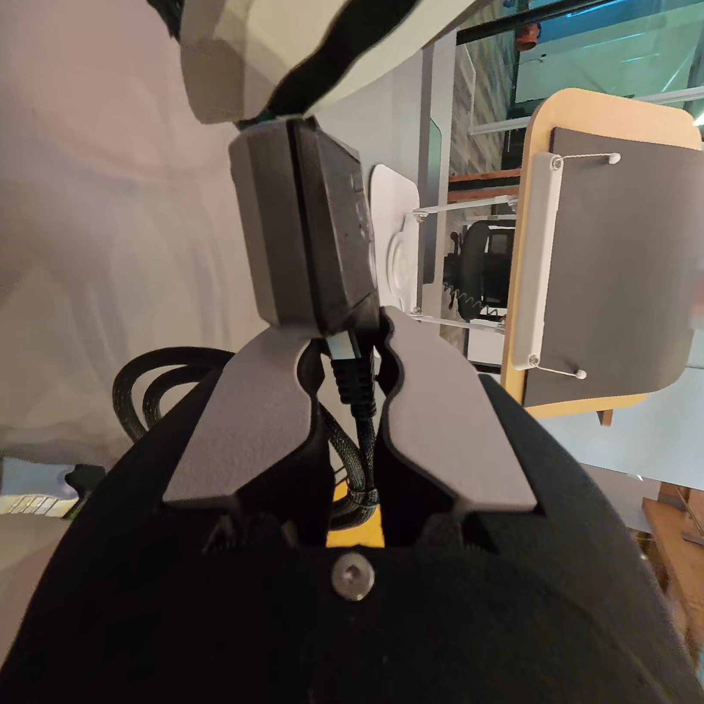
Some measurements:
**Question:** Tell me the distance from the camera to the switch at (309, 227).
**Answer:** I'd say 61 millimeters.

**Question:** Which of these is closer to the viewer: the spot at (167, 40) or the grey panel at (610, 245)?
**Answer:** Pretty sure it's the spot at (167, 40).

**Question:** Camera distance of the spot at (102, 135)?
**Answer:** I'd say 149 millimeters.

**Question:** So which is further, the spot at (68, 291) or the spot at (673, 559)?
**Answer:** Looks like the spot at (673, 559).

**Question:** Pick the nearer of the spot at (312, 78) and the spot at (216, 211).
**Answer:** Closer: the spot at (312, 78)

